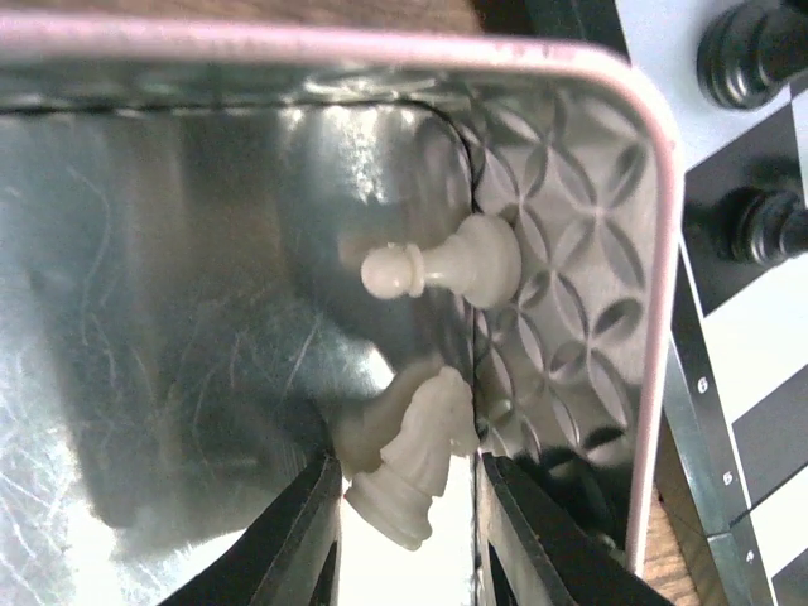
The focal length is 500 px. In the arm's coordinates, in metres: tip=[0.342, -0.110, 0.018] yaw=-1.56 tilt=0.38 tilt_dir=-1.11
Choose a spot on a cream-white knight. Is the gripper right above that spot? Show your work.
Cream-white knight: at (427, 436)
Spot straight below the gripper: (412, 487)
Gap right in the picture ≈ 0.004 m
Gap up in the picture ≈ 0.010 m
Picture right, in the arm's axes = (cos(yaw), sin(yaw)) = (cos(-1.56), sin(-1.56)) = (0.011, -1.000)
Picture up, in the arm's axes = (-sin(yaw), cos(yaw)) = (1.000, 0.011)
Move = gap right × picture right + gap up × picture up = 0.004 × (0.011, -1.000) + 0.010 × (1.000, 0.011) = (0.010, -0.004) m
Goal = tip + move = (0.342, -0.110) + (0.010, -0.004) = (0.352, -0.114) m
Length of the move = √(0.010² + (-0.004)²) = 0.011 m
Lined up (within 0.02 m)? 0.011 < 0.02, so yes
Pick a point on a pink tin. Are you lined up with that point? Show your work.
Pink tin: at (653, 253)
Spot straight below the gripper: (412, 487)
Gap right in the picture ≈ 0.014 m
Gap up in the picture ≈ 0.051 m
Picture right, in the arm's axes = (cos(yaw), sin(yaw)) = (cos(-1.56), sin(-1.56)) = (0.011, -1.000)
Picture up, in the arm's axes = (-sin(yaw), cos(yaw)) = (1.000, 0.011)
Move = gap right × picture right + gap up × picture up = 0.014 × (0.011, -1.000) + 0.051 × (1.000, 0.011) = (0.051, -0.013) m
Goal = tip + move = (0.342, -0.110) + (0.051, -0.013) = (0.393, -0.123) m
Length of the move = √(0.051² + (-0.013)²) = 0.053 m
Lined up (within 0.02 m)? 0.053 ≥ 0.02, so no
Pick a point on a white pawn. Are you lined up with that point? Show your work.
White pawn: at (448, 265)
Spot straight below the gripper: (412, 487)
Gap right in the picture ≈ 0.004 m
Gap up in the picture ≈ 0.044 m
Picture right, in the arm's axes = (cos(yaw), sin(yaw)) = (cos(-1.56), sin(-1.56)) = (0.011, -1.000)
Picture up, in the arm's axes = (-sin(yaw), cos(yaw)) = (1.000, 0.011)
Move = gap right × picture right + gap up × picture up = 0.004 × (0.011, -1.000) + 0.044 × (1.000, 0.011) = (0.044, -0.004) m
Goal = tip + move = (0.342, -0.110) + (0.044, -0.004) = (0.386, -0.114) m
Length of the move = √(0.044² + (-0.004)²) = 0.044 m
Lined up (within 0.02 m)? 0.044 ≥ 0.02, so no
